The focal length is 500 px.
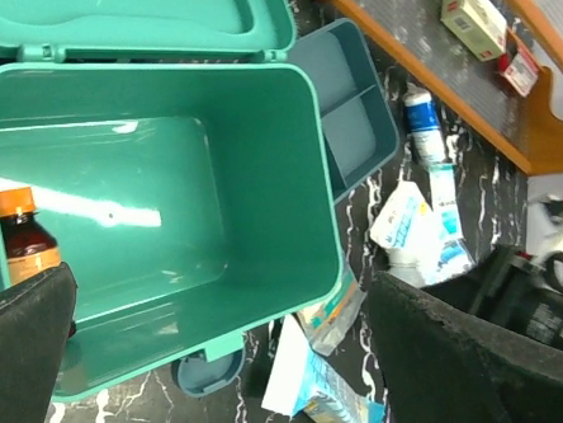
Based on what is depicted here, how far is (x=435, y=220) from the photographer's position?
621mm

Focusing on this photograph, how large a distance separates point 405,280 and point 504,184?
0.319m

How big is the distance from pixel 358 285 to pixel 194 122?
251mm

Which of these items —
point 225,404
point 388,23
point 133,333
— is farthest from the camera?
point 388,23

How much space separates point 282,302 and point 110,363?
0.120 metres

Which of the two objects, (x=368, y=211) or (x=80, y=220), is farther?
(x=368, y=211)

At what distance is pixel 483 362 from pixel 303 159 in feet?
0.894

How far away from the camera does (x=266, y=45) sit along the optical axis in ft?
1.097

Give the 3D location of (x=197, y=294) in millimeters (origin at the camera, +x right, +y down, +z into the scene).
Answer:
(-68, 66, 395)

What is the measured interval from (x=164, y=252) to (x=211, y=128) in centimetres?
11.1

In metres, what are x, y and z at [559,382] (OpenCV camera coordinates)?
(0.037, 0.023, 0.071)

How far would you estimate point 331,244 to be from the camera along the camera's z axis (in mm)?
345

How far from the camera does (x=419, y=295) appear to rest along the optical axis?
120 mm

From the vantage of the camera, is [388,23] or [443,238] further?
[443,238]

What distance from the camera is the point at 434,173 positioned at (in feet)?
2.165

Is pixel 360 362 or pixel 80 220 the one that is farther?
pixel 360 362

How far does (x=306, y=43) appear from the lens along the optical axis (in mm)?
515

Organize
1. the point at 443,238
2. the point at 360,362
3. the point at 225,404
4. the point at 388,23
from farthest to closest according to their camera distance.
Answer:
the point at 443,238 > the point at 388,23 > the point at 360,362 > the point at 225,404

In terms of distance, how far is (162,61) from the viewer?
0.280 metres

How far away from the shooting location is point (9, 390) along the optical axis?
100 mm

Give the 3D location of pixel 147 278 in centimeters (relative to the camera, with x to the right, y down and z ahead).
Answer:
(-10.5, 5.3, 38.0)

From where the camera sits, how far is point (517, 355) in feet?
0.286

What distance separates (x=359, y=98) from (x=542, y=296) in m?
0.269
